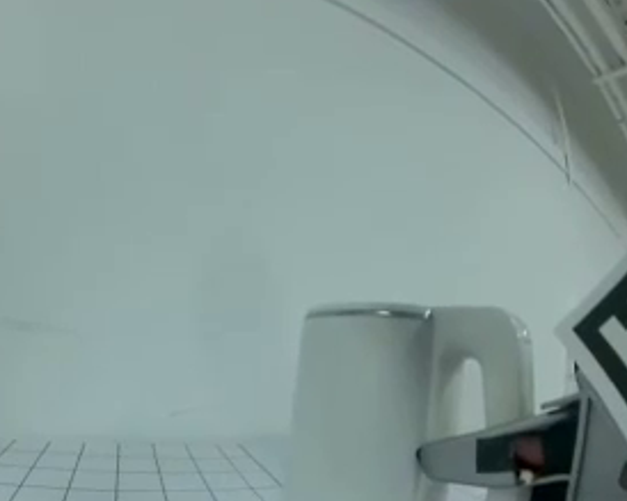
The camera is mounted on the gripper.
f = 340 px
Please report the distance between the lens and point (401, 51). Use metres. around 1.282 metres
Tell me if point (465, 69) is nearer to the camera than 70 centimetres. no
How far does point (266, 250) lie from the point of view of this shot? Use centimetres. around 79.8 centimetres
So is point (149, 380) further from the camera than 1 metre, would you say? no
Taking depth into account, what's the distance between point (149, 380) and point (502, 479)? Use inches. around 24.5 inches
